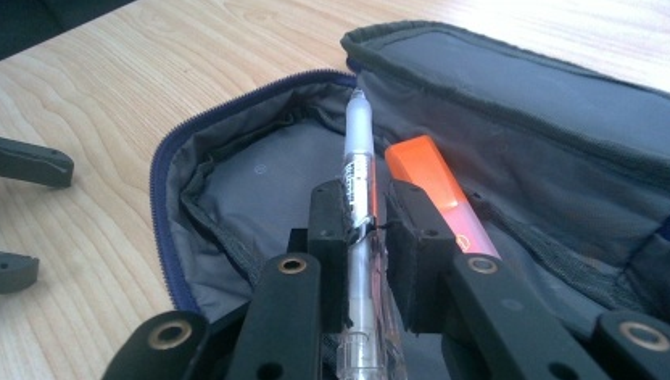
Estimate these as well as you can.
> How far from the camera would you say the open pencil case located at column 229, row 185 is?
The range from the camera to the open pencil case located at column 229, row 185 is 18.0 cm.
> How far from the camera would you say the point at column 316, row 79 is?
The range from the camera to the point at column 316, row 79 is 20.0 cm.
> How far from the camera would you say the point at column 187, row 210 is?
The range from the camera to the point at column 187, row 210 is 16.3 cm.
> How far from the camera would you say the light wood-grain tabletop located at column 92, row 100 is?
The range from the camera to the light wood-grain tabletop located at column 92, row 100 is 27.3 cm.
> How far from the camera would you say the orange marker located at column 434, row 185 is?
The range from the camera to the orange marker located at column 434, row 185 is 14.9 cm.
> How far from the camera would you say the point at column 459, row 363 is?
The range from the camera to the point at column 459, row 363 is 6.8 cm.
> Estimate the distance from the camera to the point at column 443, row 76.
The camera sees the point at column 443, row 76 at a depth of 17.5 cm.
